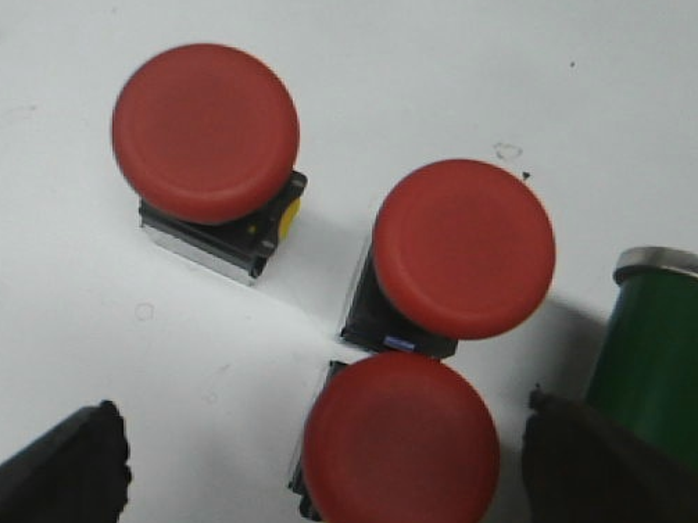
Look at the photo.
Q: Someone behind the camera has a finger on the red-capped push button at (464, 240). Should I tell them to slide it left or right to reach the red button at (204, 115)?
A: left
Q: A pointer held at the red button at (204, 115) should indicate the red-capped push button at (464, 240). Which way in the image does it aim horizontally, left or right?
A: right
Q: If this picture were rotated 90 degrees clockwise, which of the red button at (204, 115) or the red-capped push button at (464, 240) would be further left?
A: the red-capped push button
